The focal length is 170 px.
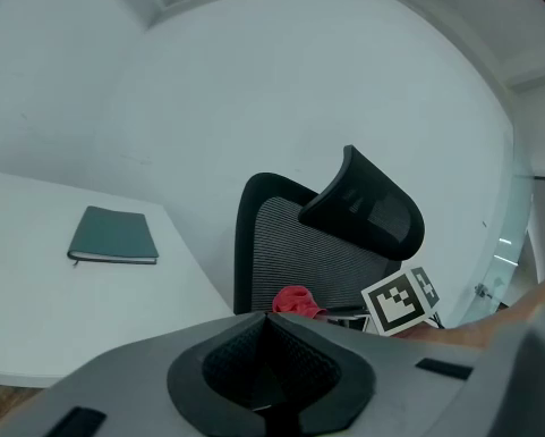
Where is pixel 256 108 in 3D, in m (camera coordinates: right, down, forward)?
(-0.057, -0.423, 0.596)

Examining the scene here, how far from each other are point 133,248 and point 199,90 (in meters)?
0.66

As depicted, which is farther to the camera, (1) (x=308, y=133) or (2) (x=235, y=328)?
(1) (x=308, y=133)

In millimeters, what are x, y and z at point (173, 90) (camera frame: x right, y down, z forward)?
(-405, -547, 565)

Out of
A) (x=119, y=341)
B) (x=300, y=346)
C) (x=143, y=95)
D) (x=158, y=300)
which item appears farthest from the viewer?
(x=143, y=95)

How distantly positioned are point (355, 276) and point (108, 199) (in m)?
0.73

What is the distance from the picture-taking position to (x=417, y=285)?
0.495 feet

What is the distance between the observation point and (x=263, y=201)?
0.29 metres

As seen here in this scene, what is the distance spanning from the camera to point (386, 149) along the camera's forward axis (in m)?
0.63

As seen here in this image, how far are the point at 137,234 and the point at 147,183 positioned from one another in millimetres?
436

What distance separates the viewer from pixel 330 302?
1.109 ft

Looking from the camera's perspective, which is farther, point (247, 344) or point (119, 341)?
point (119, 341)

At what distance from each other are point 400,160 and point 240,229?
2.532 feet

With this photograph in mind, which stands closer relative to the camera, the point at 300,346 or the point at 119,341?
the point at 300,346

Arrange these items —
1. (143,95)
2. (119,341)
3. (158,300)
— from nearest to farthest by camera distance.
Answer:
(119,341) < (158,300) < (143,95)

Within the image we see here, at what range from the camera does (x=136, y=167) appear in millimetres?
596

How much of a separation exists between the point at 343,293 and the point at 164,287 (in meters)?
0.36

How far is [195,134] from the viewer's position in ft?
1.96

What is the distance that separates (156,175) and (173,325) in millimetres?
642

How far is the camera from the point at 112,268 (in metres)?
0.19

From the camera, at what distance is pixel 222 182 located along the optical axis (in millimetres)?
626

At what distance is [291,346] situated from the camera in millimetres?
76

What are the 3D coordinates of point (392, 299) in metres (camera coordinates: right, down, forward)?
(0.139, 0.090, 0.162)
